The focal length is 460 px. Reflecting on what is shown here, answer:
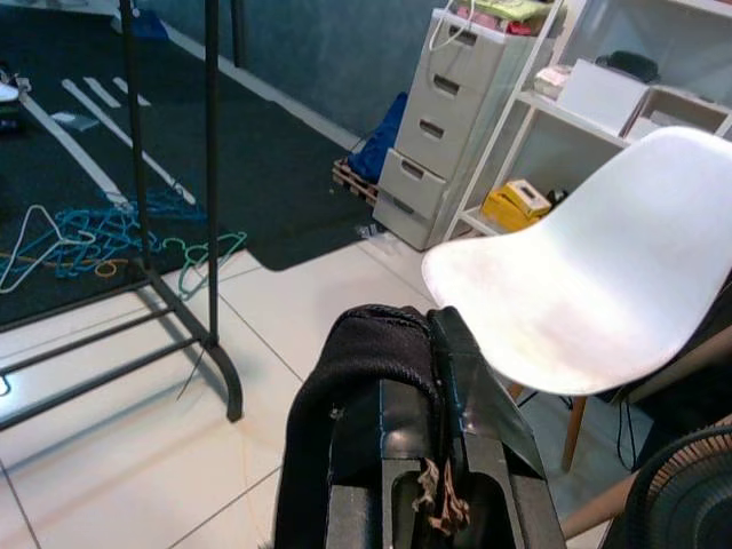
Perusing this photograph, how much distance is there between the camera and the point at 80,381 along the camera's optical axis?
35.86 inches

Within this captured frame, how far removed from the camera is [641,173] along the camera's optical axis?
2.723 feet

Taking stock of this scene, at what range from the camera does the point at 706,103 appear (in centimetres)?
112.3

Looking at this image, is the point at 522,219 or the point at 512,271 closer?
the point at 512,271

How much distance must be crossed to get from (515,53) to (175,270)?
3.506ft

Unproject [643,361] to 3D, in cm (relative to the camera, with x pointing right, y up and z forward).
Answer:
(42.2, -14.0, 70.3)

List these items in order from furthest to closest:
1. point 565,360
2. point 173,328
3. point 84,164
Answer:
1. point 84,164
2. point 173,328
3. point 565,360

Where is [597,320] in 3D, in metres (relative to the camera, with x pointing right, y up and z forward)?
(0.399, -0.088, 0.797)

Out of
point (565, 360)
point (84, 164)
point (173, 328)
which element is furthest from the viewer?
point (84, 164)

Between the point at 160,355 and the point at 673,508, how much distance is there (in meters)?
0.833

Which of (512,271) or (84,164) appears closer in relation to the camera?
(512,271)

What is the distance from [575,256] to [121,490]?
36.17 inches

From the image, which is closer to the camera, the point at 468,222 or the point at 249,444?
the point at 249,444

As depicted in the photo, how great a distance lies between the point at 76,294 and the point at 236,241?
43.0 cm

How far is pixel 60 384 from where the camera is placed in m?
0.897

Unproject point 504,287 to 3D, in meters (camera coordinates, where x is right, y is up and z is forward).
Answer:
(0.245, -0.031, 0.821)

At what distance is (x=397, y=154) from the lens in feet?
4.887

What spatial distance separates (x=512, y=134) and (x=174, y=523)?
135.0 centimetres

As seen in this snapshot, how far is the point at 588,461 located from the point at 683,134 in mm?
708

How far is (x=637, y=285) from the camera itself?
809mm

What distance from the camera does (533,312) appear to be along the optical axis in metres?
0.789

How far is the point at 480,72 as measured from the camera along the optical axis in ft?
4.138

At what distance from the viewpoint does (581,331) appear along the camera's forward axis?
0.773 m
